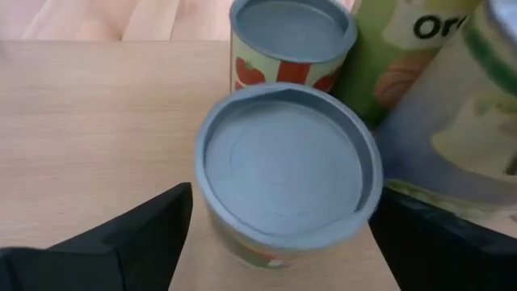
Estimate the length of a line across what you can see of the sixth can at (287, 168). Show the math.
Actual span ~ 5.9 cm
Edges: (252, 86), (322, 248)
Span in the image = sqrt((322 - 252)**2 + (248 - 86)**2) = 176 px
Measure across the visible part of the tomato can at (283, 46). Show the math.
Actual span ~ 5.9 cm
Edges: (231, 46), (353, 46)
Span in the image = 353 - 231 = 122 px
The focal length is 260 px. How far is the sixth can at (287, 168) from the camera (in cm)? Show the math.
Depth = focal length * actual span / span in the image = 260 * 5.9 / 176 = 8.7 cm
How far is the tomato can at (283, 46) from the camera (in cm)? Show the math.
Depth = focal length * actual span / span in the image = 260 * 5.9 / 122 = 12.6 cm
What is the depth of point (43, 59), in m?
0.182
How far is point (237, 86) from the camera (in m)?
0.144
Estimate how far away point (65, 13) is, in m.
0.273
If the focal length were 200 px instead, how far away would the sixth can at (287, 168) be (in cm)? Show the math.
Depth = focal length * actual span / span in the image = 200 * 5.9 / 176 = 6.7 cm
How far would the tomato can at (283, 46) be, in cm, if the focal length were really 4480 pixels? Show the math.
Depth = focal length * actual span / span in the image = 4480 * 5.9 / 122 = 216.7 cm
